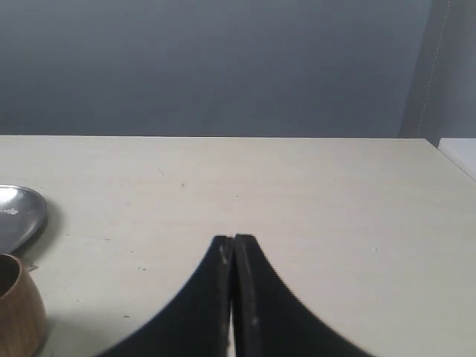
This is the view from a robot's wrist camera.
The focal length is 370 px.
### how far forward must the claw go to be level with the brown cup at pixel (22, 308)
It's 12 centimeters.

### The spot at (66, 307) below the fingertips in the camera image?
Yes.

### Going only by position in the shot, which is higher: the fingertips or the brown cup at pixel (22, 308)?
The fingertips are higher in the shot.

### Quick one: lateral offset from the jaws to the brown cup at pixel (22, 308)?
Best guess: 16 centimeters to the left.

